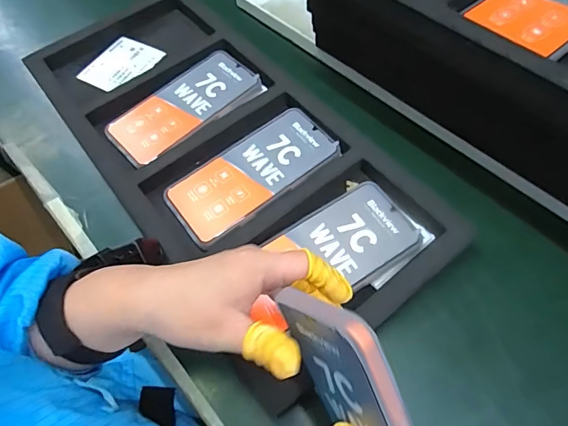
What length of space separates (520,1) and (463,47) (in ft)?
0.271

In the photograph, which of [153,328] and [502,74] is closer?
[153,328]

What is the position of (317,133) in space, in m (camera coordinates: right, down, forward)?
(0.034, -0.080, 0.416)

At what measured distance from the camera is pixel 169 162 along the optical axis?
407mm

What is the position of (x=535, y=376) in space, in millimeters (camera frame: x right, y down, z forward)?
(191, 125, 318)

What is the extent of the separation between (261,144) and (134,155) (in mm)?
133

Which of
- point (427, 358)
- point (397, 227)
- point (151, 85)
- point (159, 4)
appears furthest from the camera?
point (159, 4)

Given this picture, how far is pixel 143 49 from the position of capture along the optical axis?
0.513 meters

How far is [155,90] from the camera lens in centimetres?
46.0

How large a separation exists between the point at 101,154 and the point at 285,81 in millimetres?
210

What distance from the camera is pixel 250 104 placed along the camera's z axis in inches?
17.14

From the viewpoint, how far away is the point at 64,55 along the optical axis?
501 millimetres

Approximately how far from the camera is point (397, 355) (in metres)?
0.328

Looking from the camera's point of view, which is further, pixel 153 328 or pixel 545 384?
pixel 545 384

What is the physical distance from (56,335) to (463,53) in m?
0.340

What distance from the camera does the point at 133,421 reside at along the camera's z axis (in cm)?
25.7

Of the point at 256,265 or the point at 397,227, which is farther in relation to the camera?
the point at 397,227

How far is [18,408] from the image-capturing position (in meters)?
0.211

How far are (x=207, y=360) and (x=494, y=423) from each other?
221 millimetres

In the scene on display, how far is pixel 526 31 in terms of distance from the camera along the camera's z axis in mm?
311

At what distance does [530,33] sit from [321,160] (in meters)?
0.194

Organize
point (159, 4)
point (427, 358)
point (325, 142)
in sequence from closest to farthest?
point (427, 358), point (325, 142), point (159, 4)

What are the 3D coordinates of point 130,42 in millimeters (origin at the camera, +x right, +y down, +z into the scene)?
(-195, -217, 521)
